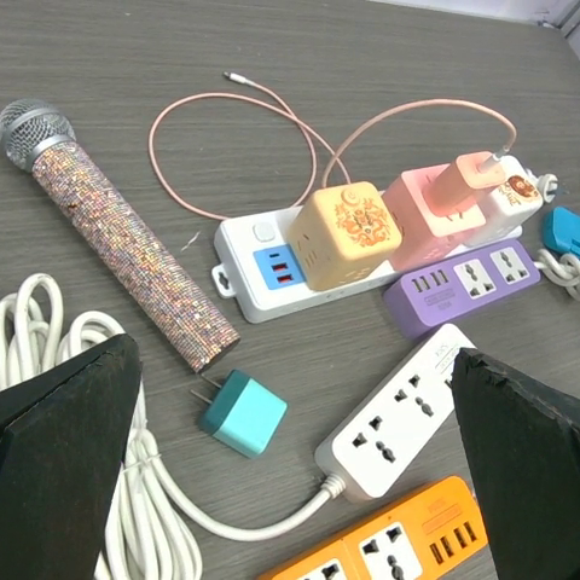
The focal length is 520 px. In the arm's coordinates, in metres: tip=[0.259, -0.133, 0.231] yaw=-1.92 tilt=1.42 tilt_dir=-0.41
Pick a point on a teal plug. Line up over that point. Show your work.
Teal plug: pixel (241, 419)
Spot straight below the gripper: (178, 487)
Error right in the picture ≈ 0.030 m
Error up in the picture ≈ 0.038 m
Picture right, in the arm's axes = (cos(yaw), sin(yaw)) = (cos(-1.92), sin(-1.92)) = (-0.342, -0.940)
Picture up, in the arm's axes = (-sin(yaw), cos(yaw)) = (0.940, -0.342)
Move = error right × picture right + error up × picture up = 0.030 × (-0.342, -0.940) + 0.038 × (0.940, -0.342) = (0.025, -0.041) m
New position = tip + move = (0.259, -0.133) + (0.025, -0.041) = (0.284, -0.174) m
Distance to move = √(0.025² + (-0.041)²) = 0.048 m
Lined up already (within 0.02 m)? 0.048 ≥ 0.02, so no
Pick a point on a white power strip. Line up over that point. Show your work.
White power strip: pixel (372, 446)
Spot straight below the gripper: (178, 487)
Error right in the picture ≈ 0.121 m
Error up in the picture ≈ 0.029 m
Picture right, in the arm's axes = (cos(yaw), sin(yaw)) = (cos(-1.92), sin(-1.92)) = (-0.342, -0.940)
Picture up, in the arm's axes = (-sin(yaw), cos(yaw)) = (0.940, -0.342)
Move = error right × picture right + error up × picture up = 0.121 × (-0.342, -0.940) + 0.029 × (0.940, -0.342) = (-0.014, -0.124) m
New position = tip + move = (0.259, -0.133) + (-0.014, -0.124) = (0.245, -0.257) m
Distance to move = √((-0.014)² + (-0.124)²) = 0.125 m
Lined up already (within 0.02 m)? 0.125 ≥ 0.02, so no
